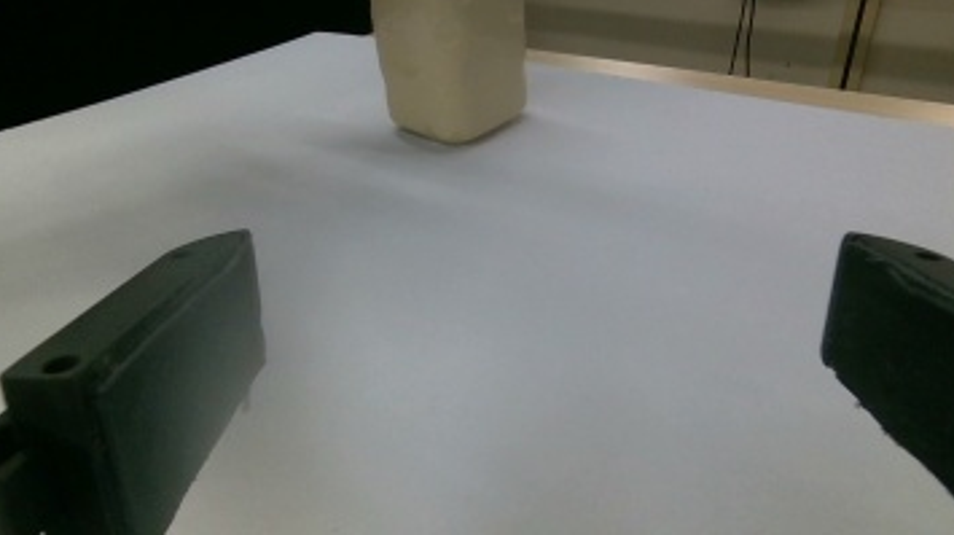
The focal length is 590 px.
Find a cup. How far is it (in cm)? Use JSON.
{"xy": [447, 17], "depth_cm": 34.3}
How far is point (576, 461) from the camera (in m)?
0.185
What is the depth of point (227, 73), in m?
0.592
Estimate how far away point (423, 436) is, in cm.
19.8
